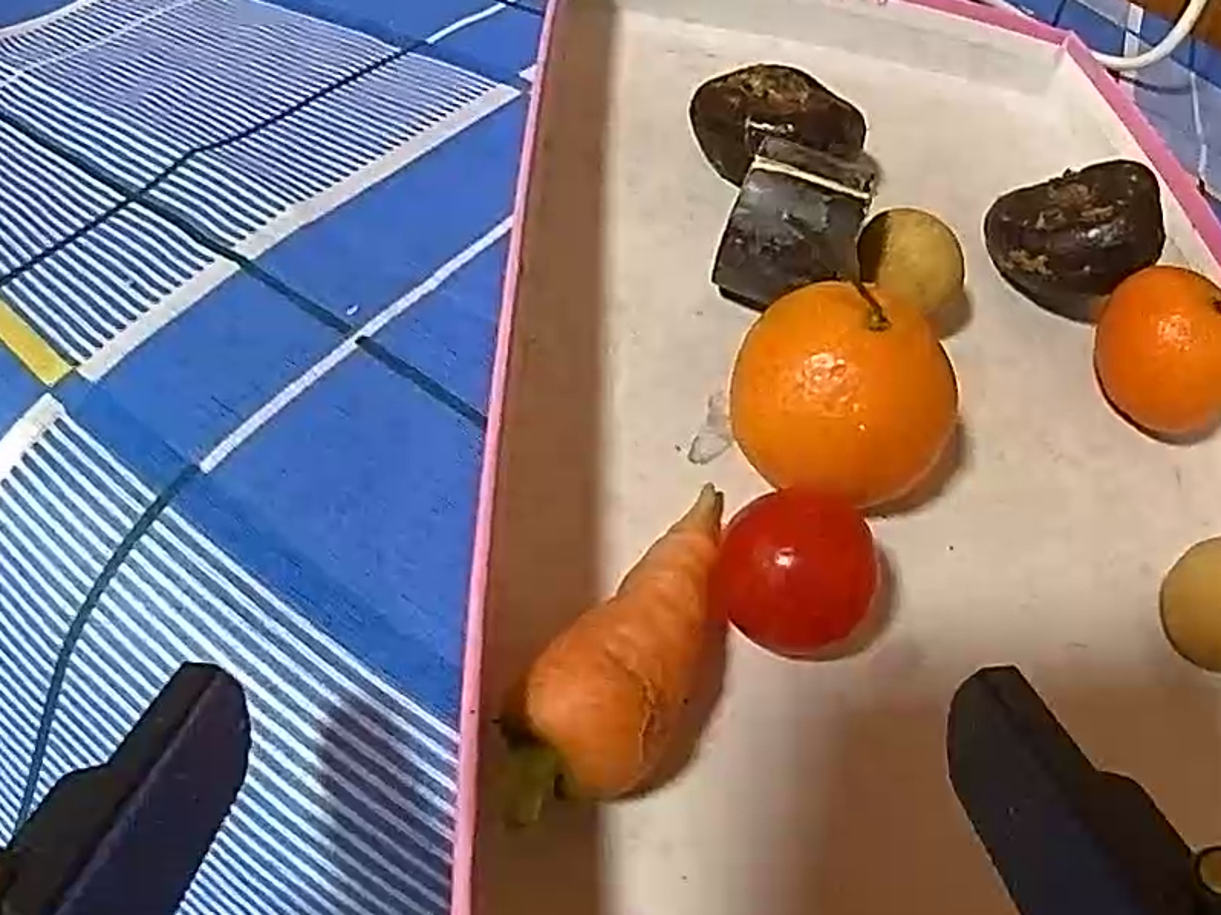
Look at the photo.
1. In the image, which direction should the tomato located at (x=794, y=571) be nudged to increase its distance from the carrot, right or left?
right
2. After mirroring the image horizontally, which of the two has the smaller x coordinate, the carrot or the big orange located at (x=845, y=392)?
the big orange
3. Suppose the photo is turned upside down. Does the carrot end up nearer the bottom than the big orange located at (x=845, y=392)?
no
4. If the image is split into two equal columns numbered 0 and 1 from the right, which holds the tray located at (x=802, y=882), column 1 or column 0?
column 0
